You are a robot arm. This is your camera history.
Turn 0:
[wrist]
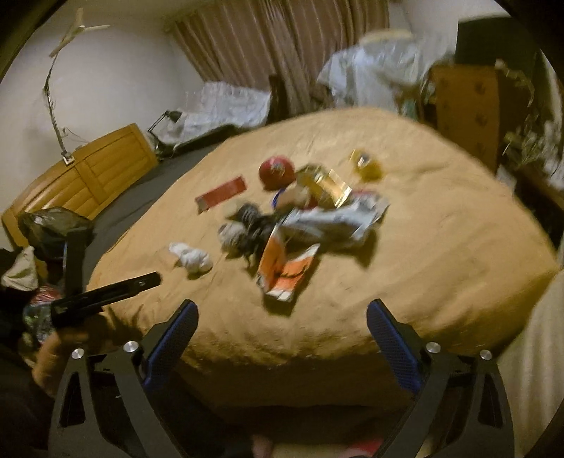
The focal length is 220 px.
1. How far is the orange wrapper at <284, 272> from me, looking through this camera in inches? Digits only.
10.3
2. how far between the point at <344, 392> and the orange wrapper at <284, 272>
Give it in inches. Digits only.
7.4
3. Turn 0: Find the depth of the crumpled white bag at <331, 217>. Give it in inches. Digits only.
10.7
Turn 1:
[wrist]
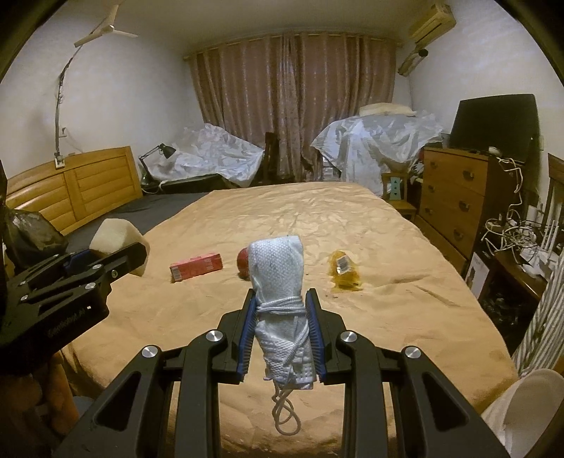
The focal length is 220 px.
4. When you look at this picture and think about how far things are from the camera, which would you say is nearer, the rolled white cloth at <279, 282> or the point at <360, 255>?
rolled white cloth at <279, 282>
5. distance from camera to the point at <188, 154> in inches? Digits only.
77.4
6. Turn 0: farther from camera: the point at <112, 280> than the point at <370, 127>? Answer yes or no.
No
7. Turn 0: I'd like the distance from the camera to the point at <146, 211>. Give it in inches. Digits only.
28.1
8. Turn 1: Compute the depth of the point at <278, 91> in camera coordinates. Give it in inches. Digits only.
82.4
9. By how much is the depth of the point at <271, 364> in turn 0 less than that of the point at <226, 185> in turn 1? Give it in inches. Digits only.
65.1
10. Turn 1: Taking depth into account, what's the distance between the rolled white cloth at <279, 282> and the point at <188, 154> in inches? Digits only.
90.0
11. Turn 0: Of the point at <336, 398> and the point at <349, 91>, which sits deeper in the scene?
point at <349, 91>
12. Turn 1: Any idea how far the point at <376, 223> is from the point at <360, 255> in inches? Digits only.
9.6
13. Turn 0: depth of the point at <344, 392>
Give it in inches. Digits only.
9.0
